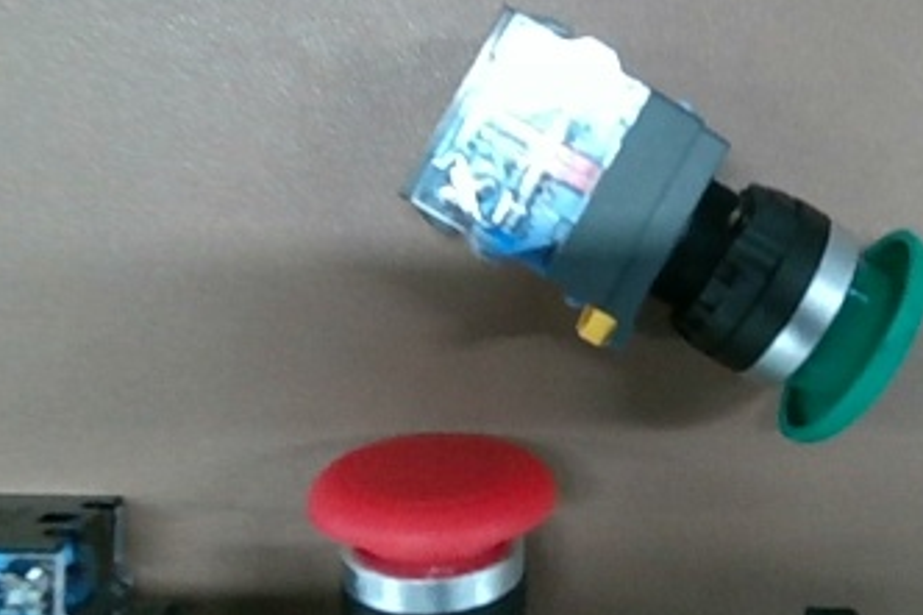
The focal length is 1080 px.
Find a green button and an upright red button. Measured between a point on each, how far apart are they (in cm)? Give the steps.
Green button: pixel (638, 215), depth ≈ 16.5 cm
Upright red button: pixel (435, 507), depth ≈ 16.6 cm
Difference across the image ≈ 5.5 cm
Depth difference = 16.6 − 16.5 = 0.1 cm
Total distance = √(difference across the image² + depth difference²) = √(5.5² + 0.1²) = 5.5 cm
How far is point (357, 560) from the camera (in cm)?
16.8
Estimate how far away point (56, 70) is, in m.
0.18
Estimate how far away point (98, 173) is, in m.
0.18
